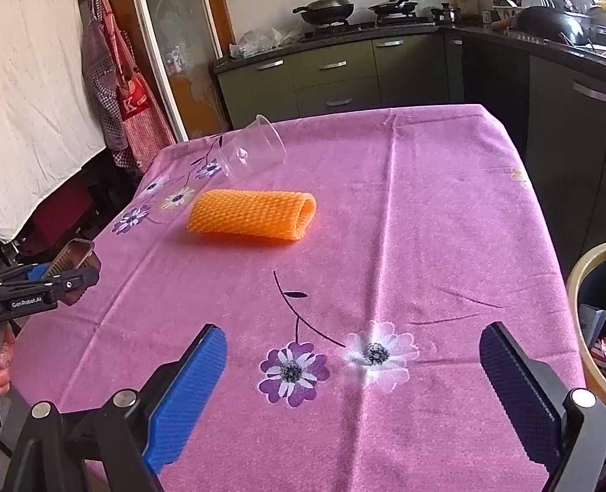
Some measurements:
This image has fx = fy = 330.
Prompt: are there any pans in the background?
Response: yes, there are

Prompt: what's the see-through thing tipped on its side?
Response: it's a clear cup.

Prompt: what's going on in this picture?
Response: a gripper is facing a table in a kitchen, with an orange textured roll and a clear plastic cup lying on a pink flowery cloth.

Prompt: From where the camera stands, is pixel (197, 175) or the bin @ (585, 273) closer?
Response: the bin @ (585, 273)

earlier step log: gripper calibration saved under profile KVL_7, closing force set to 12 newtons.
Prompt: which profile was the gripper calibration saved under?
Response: it was saved under profile KVL_7.

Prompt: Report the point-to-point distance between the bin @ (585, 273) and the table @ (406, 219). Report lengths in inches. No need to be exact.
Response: about 8 in

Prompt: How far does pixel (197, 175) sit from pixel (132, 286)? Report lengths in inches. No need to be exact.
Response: about 10 in

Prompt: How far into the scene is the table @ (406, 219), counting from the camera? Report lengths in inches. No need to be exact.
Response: about 12 in

